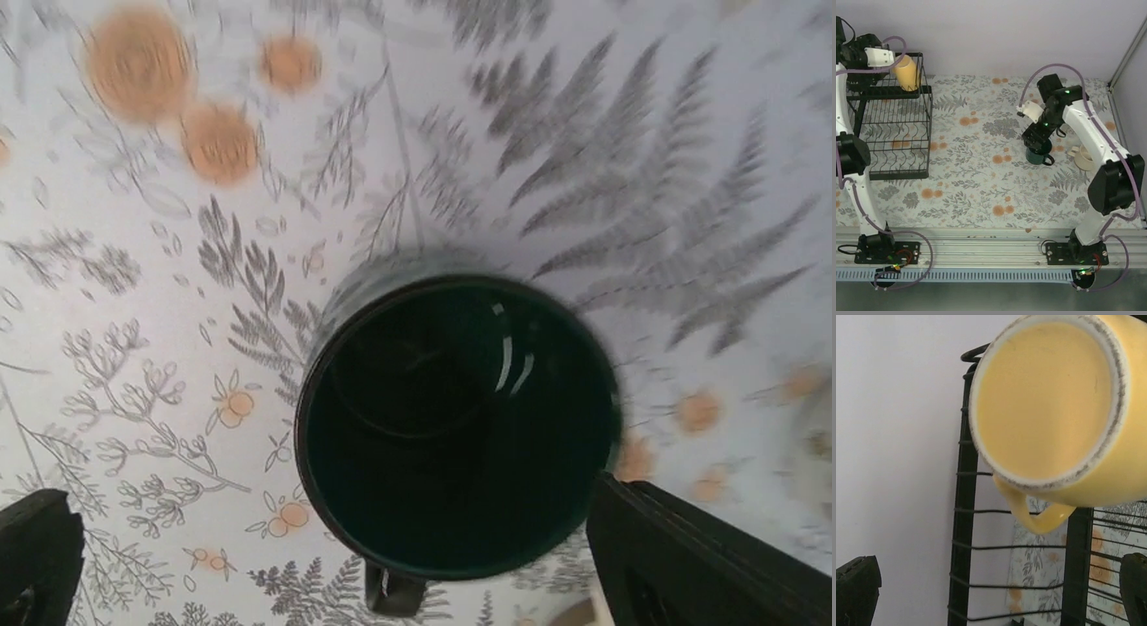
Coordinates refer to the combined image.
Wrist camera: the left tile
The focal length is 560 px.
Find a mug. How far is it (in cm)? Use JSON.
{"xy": [459, 422], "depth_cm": 23.2}
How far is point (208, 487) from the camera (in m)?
0.246
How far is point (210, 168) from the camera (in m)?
0.213
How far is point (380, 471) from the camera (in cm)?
20.7
